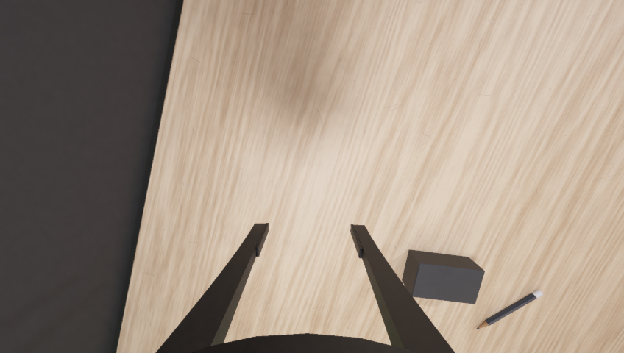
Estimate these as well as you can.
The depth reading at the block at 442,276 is 395 mm.
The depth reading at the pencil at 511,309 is 449 mm.
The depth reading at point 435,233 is 429 mm.
